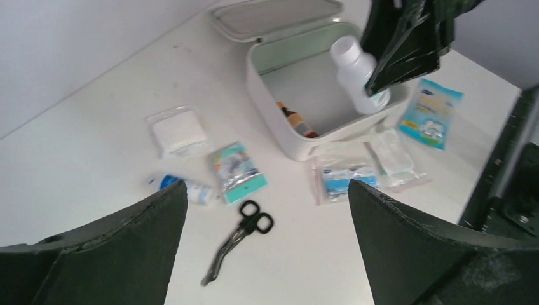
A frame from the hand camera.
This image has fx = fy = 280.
Query: I need the approach-axis distance from the fingertips to the cap @ (x=345, y=51). [inches] Tell me briefly.
Result: 7.4 in forward.
Query: You're trying to reach the cap @ (x=345, y=51). Move left or right? Tell me briefly.
Result: The cap @ (x=345, y=51)? right.
